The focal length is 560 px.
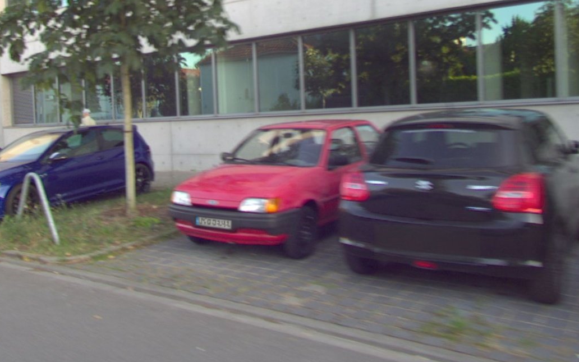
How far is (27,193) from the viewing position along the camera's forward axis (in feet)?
27.2

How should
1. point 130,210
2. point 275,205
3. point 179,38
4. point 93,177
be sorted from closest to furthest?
point 275,205 < point 179,38 < point 130,210 < point 93,177

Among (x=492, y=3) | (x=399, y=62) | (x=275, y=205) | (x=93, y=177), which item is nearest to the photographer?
(x=275, y=205)

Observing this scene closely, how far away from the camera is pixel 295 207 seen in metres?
5.77

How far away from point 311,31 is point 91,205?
605 centimetres

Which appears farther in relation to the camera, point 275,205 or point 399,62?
point 399,62

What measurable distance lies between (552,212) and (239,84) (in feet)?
128

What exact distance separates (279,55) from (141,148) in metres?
31.0

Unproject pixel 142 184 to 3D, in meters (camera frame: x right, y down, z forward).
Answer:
(-2.87, 0.07, 10.67)

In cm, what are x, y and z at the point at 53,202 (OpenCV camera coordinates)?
(-385, 36, 878)

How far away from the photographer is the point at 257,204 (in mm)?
5866

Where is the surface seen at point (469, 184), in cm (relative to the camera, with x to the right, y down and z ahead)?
(133, 2, 452)

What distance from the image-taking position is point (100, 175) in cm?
960

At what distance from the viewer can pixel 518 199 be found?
4428 mm

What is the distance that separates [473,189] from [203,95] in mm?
40643

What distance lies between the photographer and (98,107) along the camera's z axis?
62.9 metres

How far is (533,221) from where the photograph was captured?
433cm

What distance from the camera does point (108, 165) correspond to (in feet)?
32.0

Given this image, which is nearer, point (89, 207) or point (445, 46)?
point (89, 207)

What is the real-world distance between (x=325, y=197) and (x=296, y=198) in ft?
1.86

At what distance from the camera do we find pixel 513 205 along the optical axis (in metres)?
4.45

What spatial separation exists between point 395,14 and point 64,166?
6.93 meters

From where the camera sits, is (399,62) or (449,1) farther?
(399,62)
